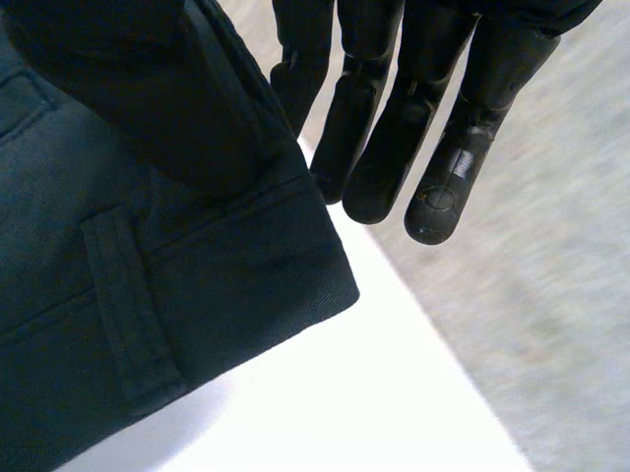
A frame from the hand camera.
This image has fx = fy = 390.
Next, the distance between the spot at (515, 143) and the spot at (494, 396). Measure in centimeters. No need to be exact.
41
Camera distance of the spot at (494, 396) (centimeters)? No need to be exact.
63
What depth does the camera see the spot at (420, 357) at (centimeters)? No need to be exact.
60
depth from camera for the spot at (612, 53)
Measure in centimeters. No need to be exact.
50
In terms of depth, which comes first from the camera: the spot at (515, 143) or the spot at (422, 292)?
spot at (515, 143)
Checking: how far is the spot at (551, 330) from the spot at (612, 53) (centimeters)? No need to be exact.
39
